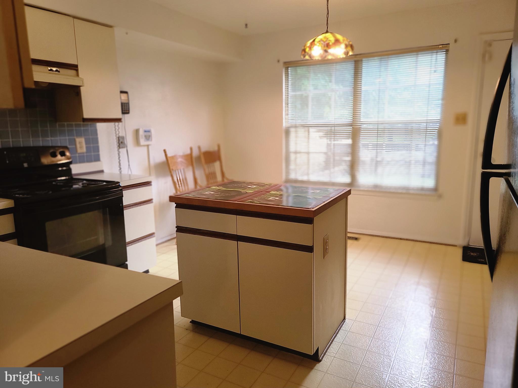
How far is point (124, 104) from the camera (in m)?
3.624
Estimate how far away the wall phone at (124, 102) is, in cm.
365.1
